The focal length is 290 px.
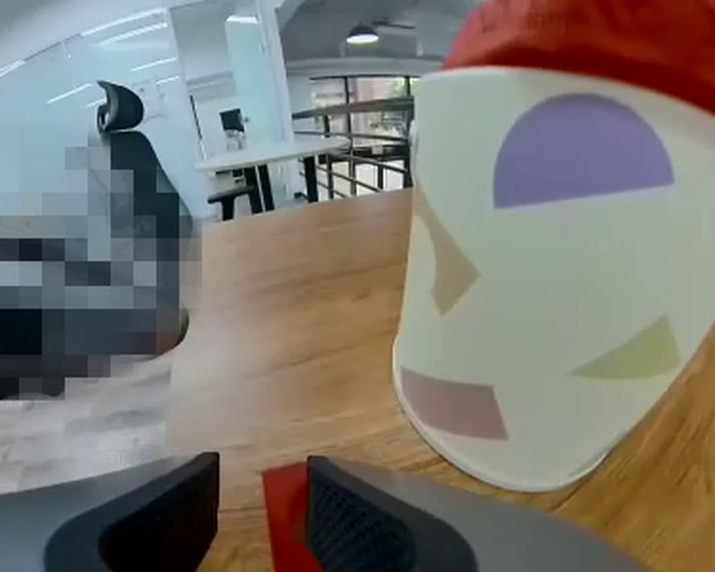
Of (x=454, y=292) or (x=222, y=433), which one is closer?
(x=454, y=292)

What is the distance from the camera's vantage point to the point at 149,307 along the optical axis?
91 millimetres

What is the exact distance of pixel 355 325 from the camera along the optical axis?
0.910 feet

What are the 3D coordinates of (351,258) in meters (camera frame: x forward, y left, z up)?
(0.391, 0.007, 0.037)

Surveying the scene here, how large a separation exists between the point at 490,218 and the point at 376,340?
17.3 centimetres

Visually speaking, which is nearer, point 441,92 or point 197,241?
point 441,92

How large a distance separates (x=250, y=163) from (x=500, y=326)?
4.899ft

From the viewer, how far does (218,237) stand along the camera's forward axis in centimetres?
47.1

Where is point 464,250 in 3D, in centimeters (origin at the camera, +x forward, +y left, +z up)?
(12.2, -4.4, 1.5)

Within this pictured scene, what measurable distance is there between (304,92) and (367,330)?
6600 millimetres

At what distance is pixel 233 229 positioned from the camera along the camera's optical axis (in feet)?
1.639

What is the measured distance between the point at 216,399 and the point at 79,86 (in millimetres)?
3742

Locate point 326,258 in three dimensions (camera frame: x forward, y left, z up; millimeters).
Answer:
(393, 40, 38)

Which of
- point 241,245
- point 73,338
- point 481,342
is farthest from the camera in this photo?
point 241,245

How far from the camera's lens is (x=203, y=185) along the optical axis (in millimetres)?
2925

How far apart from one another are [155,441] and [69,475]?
40.3 cm

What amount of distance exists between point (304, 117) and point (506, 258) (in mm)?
3382

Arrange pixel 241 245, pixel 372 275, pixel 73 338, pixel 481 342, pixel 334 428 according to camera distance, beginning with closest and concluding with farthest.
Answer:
1. pixel 73 338
2. pixel 481 342
3. pixel 334 428
4. pixel 372 275
5. pixel 241 245

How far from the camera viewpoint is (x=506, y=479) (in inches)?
5.77

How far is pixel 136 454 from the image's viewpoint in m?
0.736

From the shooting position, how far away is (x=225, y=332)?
10.23 inches

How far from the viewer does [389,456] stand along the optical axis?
0.169 metres
